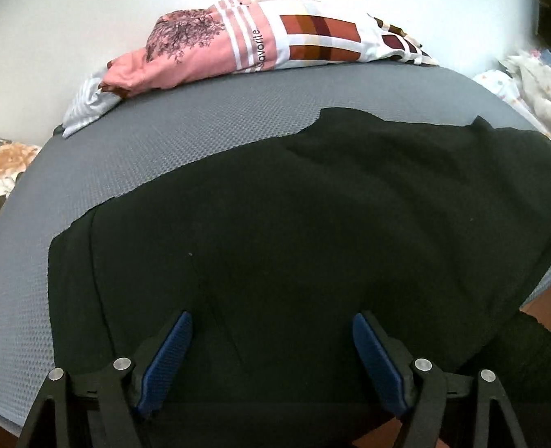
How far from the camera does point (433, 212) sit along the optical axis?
0.481 ft

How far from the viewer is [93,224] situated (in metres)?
0.156

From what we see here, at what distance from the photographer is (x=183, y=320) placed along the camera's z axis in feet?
0.334

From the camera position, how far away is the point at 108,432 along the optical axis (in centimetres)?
3.5

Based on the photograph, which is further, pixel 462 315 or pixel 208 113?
pixel 208 113

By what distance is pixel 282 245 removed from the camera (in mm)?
136

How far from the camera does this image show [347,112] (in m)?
0.232

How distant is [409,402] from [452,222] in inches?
5.17

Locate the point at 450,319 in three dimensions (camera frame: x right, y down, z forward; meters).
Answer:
(0.095, 0.049, 0.104)

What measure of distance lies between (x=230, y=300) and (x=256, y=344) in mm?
26

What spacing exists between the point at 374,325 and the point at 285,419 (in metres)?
0.056

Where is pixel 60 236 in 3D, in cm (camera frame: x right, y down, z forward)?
(-18.7, 0.6, 15.9)

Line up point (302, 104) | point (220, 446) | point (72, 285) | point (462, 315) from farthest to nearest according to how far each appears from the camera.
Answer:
point (302, 104)
point (72, 285)
point (462, 315)
point (220, 446)

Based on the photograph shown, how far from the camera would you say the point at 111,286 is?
126mm

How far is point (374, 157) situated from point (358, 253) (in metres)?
0.091

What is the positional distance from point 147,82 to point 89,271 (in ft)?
1.300

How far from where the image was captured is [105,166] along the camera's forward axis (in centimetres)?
25.1

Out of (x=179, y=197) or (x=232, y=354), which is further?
(x=179, y=197)

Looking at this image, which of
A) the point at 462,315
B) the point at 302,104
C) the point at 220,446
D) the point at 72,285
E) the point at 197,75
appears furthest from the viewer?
the point at 197,75

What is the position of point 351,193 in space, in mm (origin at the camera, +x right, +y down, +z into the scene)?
(49, -20, 156)

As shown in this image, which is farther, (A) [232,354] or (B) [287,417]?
(A) [232,354]

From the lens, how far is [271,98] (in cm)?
31.9

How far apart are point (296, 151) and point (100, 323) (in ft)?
0.587
